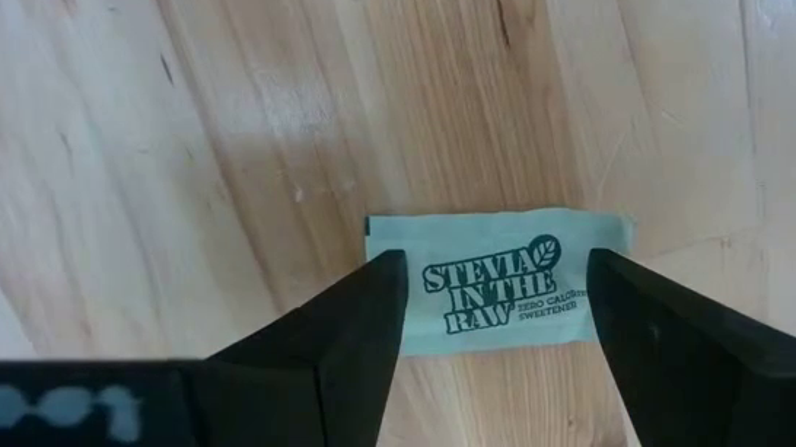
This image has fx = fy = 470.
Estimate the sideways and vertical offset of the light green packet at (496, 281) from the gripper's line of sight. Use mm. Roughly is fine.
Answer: left by 1 mm, down by 2 mm
